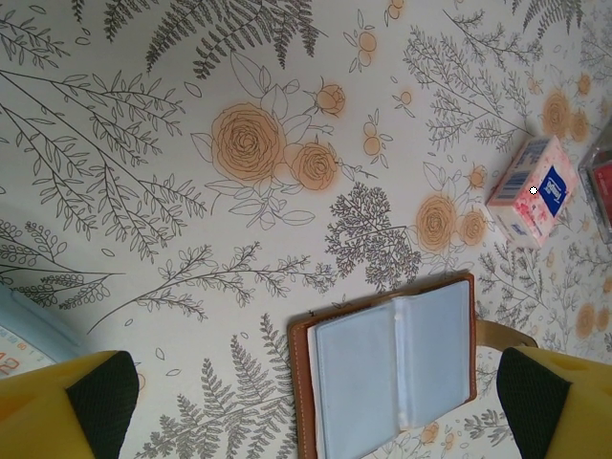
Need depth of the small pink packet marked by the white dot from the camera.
27.4 centimetres.
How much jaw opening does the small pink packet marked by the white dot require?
5.3 centimetres.
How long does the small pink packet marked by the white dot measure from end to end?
7.8 centimetres.
